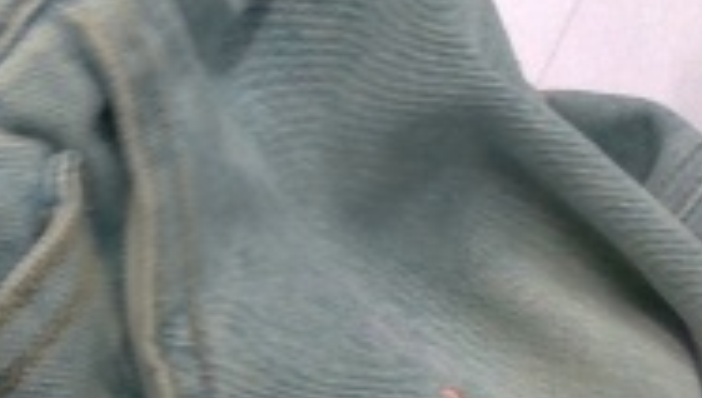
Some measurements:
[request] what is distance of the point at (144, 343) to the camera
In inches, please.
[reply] 4.7 inches
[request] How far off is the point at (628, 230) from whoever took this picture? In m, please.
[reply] 0.159 meters
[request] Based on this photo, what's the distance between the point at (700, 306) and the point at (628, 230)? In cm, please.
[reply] 2.1 centimeters
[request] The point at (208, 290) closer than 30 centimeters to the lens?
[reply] yes
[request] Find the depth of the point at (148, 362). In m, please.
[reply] 0.118 meters
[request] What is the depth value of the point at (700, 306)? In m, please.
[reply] 0.161 meters
